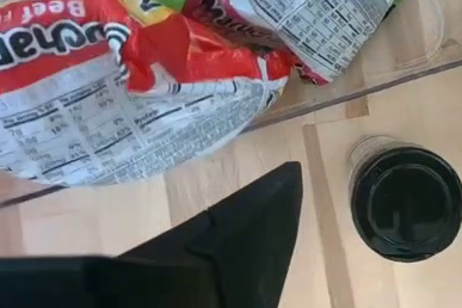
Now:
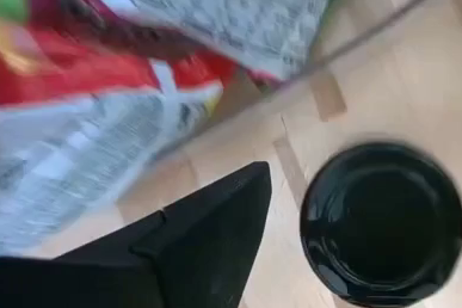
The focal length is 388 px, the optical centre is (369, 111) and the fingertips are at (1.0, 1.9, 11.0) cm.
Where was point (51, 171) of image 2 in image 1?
[180, 125]
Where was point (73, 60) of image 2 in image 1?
[213, 48]
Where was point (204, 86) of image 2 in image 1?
[280, 78]
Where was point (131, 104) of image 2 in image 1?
[249, 88]
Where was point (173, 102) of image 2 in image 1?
[266, 88]
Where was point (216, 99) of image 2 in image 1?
[283, 88]
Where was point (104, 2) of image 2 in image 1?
[231, 4]
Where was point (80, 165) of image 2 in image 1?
[201, 124]
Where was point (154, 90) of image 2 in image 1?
[260, 79]
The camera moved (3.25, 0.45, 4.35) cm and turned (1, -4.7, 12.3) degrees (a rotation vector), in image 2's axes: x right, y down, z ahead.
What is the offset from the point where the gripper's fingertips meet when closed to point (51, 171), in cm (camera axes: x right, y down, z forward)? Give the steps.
In image 1: (180, 125)
Lens distortion: small
Corrected for the turn = (180, 125) rotated by (-1, 4.7, -12.3) degrees = (225, 166)
Disparity in x = 225 - 51 = 174 px
Pixels from centre = 225 - 369 = -144 px
Depth = (focal length · move right - pixels from centre · move ahead) / disparity = (388 · 3.25 - (-144) · 4.35) / 174 = (1261 - (-626.4)) / 174 = 1887.4 / 174 = 10.8 cm
Right of the camera = (x - centre x) · depth / focal length = (51 - 369) · 10.8 / 388 = -8.9 cm
Down from the camera = (y - centre y) · depth / focal length = (171 - 111) · 10.8 / 388 = 1.7 cm
From the fingertips = (right, down, depth) - fingertips = (-8.9, 1.7, 10.8) - (1.0, 1.9, 11.0) = (-9.9, -0.2, -0.2) cm
Would closing now pinch that exact spot? no
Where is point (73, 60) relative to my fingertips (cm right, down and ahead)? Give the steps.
In image 1: (213, 48)
Lens distortion: small
Corrected for the turn = (213, 48) rotated by (-1, 4.7, -12.3) degrees = (240, 87)
Disparity in x = 240 - 73 = 167 px
Pixels from centre = 240 - 369 = -129 px
Depth = (focal length · move right - pixels from centre · move ahead) / disparity = (388 · 3.25 - (-129) · 4.35) / 167 = (1261 - (-561.15)) / 167 = 1822.15 / 167 = 10.9 cm
Right of the camera = (x - centre x) · depth / focal length = (73 - 369) · 10.9 / 388 = -8.3 cm
Down from the camera = (y - centre y) · depth / focal length = (60 - 111) · 10.9 / 388 = -1.4 cm
From the fingertips = (right, down, depth) - fingertips = (-8.3, -1.4, 10.9) - (1.0, 1.9, 11.0) = (-9.3, -3.3, -0.1) cm
Would closing now pinch that exact spot? no
